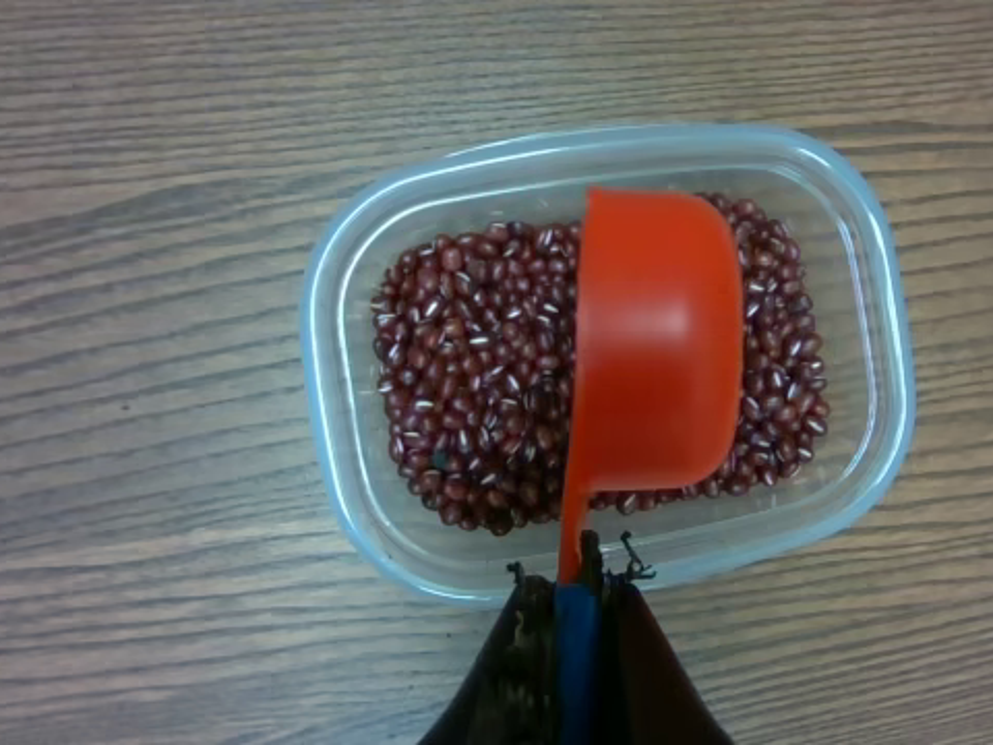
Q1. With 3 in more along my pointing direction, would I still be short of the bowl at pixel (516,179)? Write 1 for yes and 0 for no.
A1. 1

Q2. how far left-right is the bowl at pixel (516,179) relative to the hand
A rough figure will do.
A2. To line the gripper up with the bowl at pixel (516,179), it needs to move 0.02 m to the left.

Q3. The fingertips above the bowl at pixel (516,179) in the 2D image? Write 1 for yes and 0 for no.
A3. 0.

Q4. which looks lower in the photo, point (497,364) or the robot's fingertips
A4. In the photo, the robot's fingertips appear lower than point (497,364).

